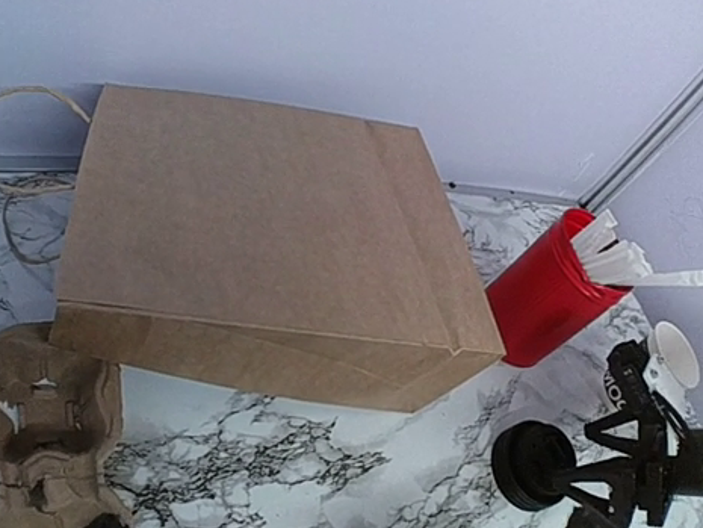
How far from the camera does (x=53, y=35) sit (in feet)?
1.168

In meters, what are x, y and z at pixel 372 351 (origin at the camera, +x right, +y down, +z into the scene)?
(0.013, 0.055, 0.317)

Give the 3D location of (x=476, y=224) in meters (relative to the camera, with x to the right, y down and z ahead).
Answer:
(0.168, -0.053, 0.670)

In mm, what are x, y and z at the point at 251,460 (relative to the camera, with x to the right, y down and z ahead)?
(-75, 148, 360)

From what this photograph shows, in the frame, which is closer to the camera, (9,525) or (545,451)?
(9,525)

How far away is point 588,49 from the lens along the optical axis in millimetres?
567

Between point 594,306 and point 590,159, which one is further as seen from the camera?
point 590,159

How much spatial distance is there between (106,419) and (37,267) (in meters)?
0.165

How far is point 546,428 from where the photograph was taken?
456 millimetres

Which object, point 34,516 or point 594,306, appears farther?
point 594,306

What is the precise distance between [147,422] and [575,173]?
762mm

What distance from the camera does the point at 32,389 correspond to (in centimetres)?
31.2

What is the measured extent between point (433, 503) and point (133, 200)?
13.13 inches

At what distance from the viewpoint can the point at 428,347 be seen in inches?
12.81

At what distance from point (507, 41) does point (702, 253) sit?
1.651 feet

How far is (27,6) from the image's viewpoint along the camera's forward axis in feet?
1.065

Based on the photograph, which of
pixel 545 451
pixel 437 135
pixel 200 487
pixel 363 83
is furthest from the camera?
pixel 437 135

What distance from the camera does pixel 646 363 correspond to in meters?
0.343

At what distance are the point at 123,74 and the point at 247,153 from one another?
16.7cm

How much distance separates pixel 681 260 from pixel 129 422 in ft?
2.764

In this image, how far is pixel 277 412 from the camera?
1.295 ft

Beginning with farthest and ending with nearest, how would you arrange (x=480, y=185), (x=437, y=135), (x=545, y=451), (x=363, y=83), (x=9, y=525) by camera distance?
1. (x=480, y=185)
2. (x=437, y=135)
3. (x=363, y=83)
4. (x=545, y=451)
5. (x=9, y=525)

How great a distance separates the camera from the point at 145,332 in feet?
0.936
